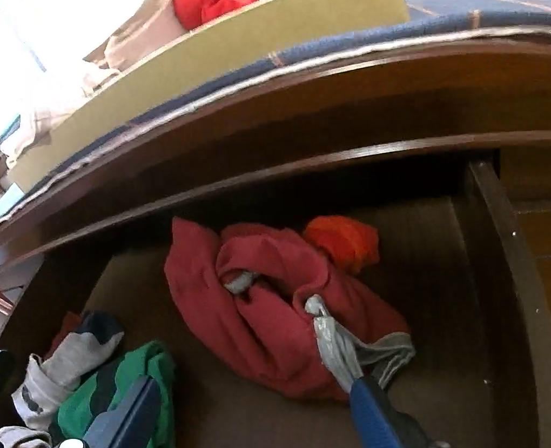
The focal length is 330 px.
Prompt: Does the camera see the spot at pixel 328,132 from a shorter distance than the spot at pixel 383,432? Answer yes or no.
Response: no

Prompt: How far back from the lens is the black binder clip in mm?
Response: black binder clip not visible

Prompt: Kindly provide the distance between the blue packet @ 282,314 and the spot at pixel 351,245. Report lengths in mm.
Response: no blue packet visible

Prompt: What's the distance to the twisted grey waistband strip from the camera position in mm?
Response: 149 millimeters

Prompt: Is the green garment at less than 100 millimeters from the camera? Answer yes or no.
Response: no

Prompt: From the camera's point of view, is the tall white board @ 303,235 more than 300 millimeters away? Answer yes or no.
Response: not found

